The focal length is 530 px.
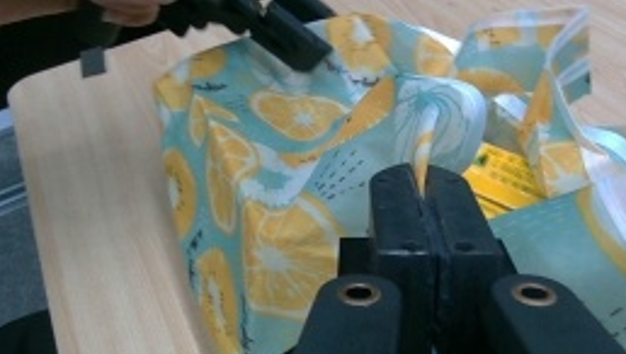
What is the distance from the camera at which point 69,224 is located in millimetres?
356

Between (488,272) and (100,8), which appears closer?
(488,272)

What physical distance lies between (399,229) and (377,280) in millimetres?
14

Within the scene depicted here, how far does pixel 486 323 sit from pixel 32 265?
1340 mm

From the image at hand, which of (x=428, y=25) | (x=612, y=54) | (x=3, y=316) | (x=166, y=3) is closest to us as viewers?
(x=166, y=3)

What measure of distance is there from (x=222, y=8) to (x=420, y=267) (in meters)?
0.225

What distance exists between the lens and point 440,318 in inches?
3.11

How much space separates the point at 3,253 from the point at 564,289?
4.673 ft

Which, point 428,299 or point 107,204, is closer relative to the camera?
point 428,299

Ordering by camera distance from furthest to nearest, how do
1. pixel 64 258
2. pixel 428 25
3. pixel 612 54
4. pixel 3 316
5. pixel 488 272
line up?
pixel 3 316
pixel 428 25
pixel 612 54
pixel 64 258
pixel 488 272

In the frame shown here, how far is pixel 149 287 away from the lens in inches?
12.17

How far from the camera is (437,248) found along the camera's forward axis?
0.082 metres

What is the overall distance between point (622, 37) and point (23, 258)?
127.3cm

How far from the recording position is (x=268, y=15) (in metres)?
0.267

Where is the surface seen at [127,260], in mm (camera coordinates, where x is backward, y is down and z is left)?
(-325, 50, 109)

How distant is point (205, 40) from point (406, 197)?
44.4cm

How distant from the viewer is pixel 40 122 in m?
0.444

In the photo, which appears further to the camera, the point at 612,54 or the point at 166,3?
the point at 612,54

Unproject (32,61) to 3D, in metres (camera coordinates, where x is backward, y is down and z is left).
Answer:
(-1.183, -0.245, 0.591)

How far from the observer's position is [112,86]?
467 mm

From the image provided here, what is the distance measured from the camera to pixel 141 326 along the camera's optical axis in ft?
0.957

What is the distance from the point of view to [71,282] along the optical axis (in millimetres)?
320

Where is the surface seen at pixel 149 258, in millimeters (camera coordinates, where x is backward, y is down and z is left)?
(-325, 48, 96)
